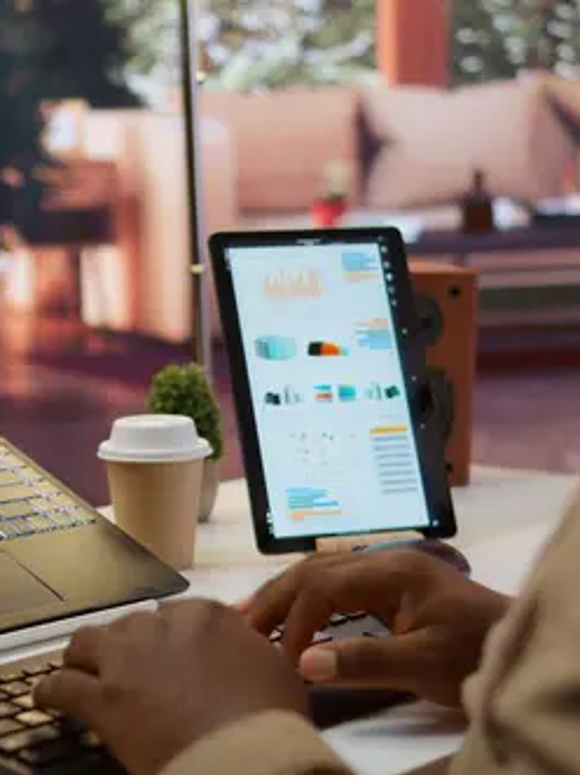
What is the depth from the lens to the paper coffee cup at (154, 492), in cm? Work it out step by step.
Opposite edges: (173, 414), (173, 568)
Real size parallel to the image plane ≈ 13.1 cm
Apparent size = 568 - 414 = 154 px
Focal length ≈ 1580 px
Distance = focal length · real size / apparent size = 1580 · 13.1 / 154 = 134.4 cm
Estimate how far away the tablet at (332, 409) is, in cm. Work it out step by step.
Opposite edges: (305, 228), (356, 538)
Real size parallel to the image plane ≈ 28.9 cm
Apparent size = √((356 - 305)² + (538 - 228)²) = 314 px
Distance = focal length · real size / apparent size = 1580 · 28.9 / 314 = 145.4 cm
